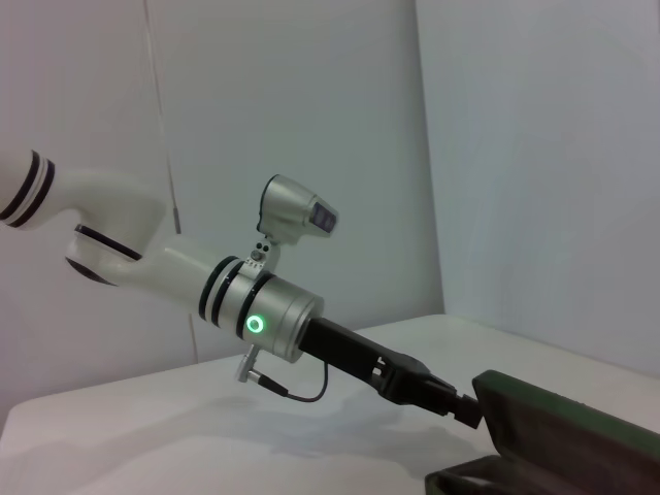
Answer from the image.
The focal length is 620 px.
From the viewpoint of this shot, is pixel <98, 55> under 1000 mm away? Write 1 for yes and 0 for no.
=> 1
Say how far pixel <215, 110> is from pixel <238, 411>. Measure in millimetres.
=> 361 mm.
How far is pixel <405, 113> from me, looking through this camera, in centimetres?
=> 87.9 cm.
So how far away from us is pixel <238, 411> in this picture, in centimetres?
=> 60.1 cm.
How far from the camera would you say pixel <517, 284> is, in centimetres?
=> 77.4 cm.
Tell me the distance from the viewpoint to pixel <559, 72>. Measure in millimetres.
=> 661 mm.
